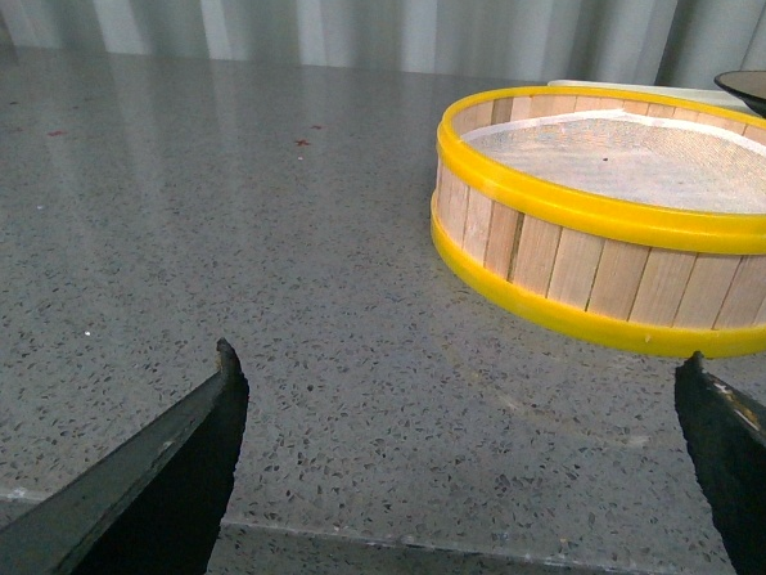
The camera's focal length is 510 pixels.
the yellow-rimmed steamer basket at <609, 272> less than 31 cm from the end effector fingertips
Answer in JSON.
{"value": true}
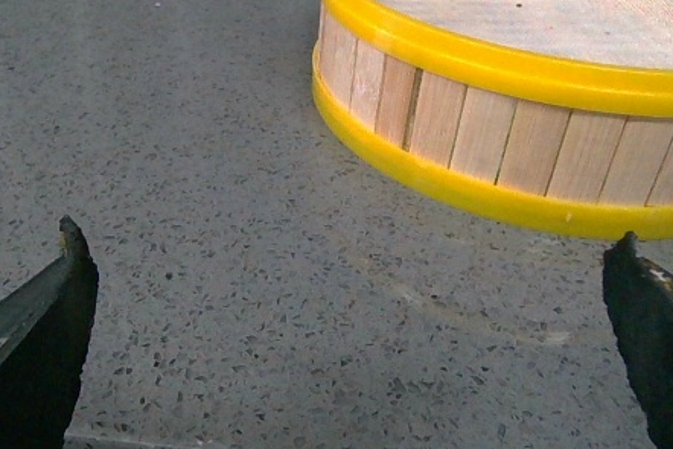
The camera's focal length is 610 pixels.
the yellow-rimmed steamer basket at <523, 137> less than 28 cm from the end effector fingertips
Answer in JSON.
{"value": true}
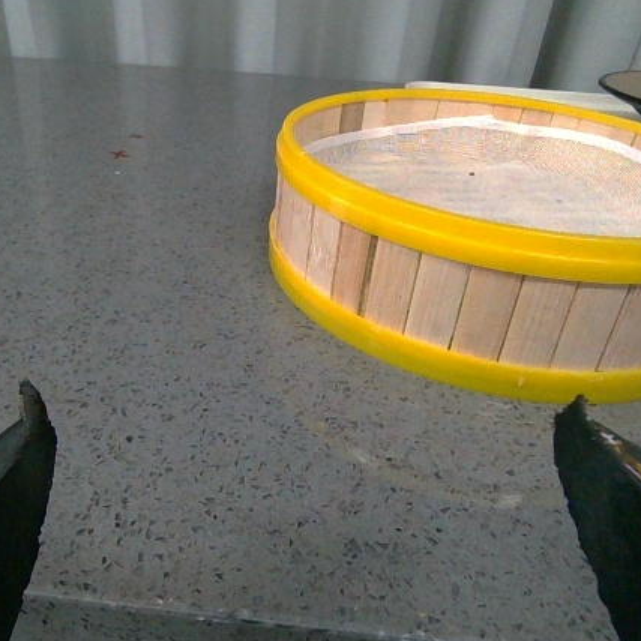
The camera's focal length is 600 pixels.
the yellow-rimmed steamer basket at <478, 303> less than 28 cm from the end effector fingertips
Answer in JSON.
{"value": true}
